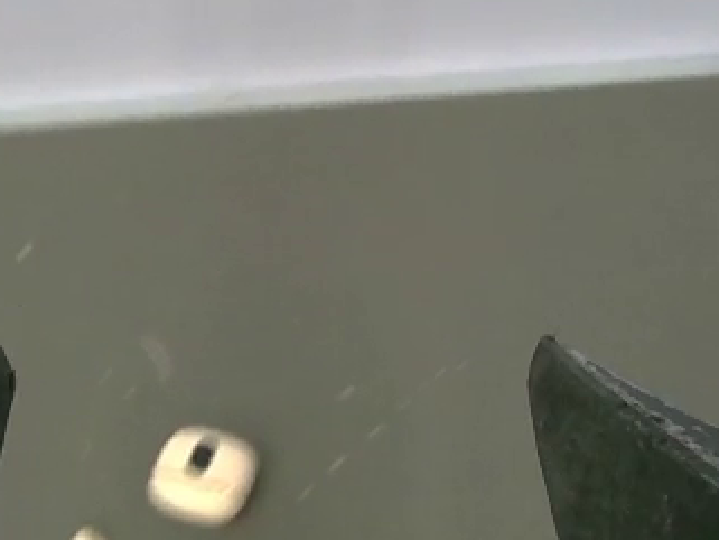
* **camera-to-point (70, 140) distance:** 64 cm.
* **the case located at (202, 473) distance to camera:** 46 cm.
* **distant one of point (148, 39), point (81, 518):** Point (148, 39).
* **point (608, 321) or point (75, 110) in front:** Point (608, 321).
